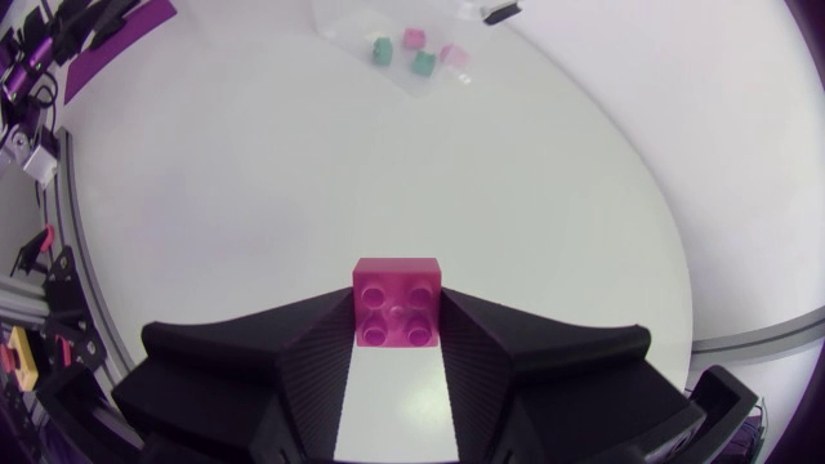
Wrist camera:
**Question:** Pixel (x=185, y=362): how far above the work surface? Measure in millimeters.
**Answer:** 247 millimetres

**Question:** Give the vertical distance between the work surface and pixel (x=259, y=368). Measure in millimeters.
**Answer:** 251 millimetres

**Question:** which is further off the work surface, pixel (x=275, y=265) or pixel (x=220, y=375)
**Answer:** pixel (x=220, y=375)

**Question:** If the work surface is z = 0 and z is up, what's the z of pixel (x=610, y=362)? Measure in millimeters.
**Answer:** 261 millimetres

